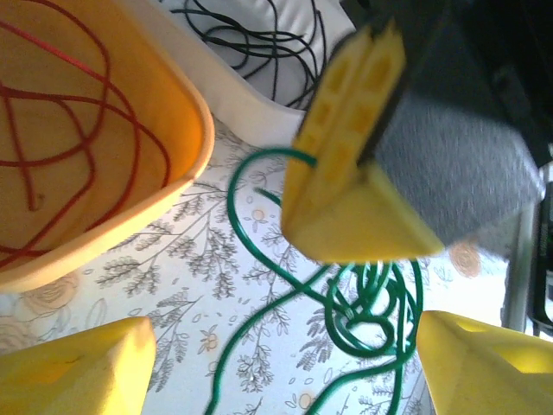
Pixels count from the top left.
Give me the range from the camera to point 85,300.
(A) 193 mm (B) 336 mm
A

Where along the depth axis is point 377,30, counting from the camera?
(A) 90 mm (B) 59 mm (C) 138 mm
A

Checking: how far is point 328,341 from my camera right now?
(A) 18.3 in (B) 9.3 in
B

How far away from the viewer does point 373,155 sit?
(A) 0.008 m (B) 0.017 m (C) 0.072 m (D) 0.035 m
C

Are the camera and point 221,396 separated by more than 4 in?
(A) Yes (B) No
A

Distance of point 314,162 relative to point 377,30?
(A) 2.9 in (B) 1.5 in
B

